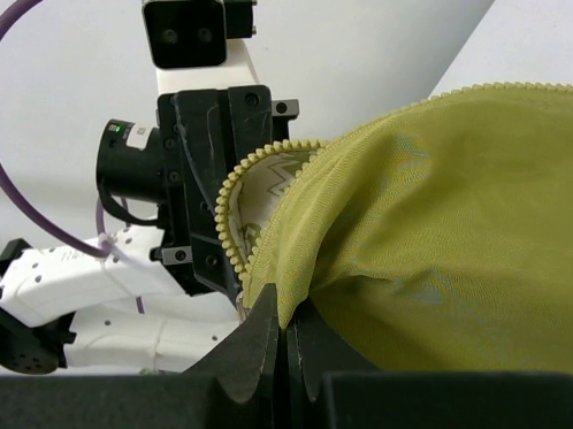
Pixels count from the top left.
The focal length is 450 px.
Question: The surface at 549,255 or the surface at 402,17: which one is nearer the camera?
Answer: the surface at 549,255

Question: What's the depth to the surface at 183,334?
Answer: 51.6 cm

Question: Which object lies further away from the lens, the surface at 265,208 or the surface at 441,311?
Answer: the surface at 265,208

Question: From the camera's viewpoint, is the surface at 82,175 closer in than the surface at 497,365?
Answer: no

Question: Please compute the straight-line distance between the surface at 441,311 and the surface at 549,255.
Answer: 4.3 cm

